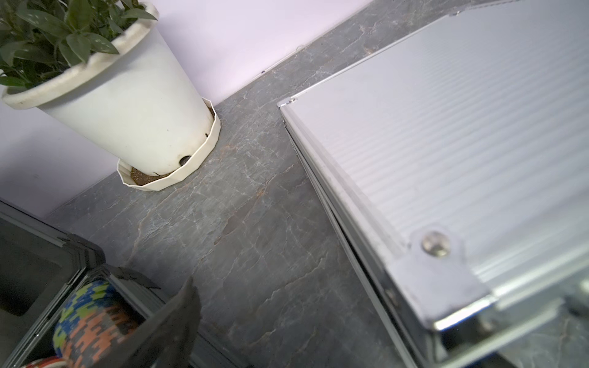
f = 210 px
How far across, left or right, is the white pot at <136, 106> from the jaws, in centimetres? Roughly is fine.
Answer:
That's 17 cm to the left.
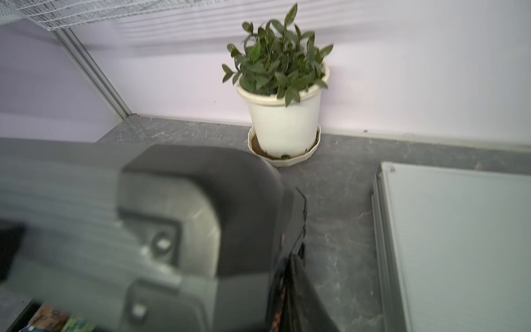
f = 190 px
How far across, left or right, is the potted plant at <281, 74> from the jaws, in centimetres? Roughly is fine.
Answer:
That's 2 cm to the right.
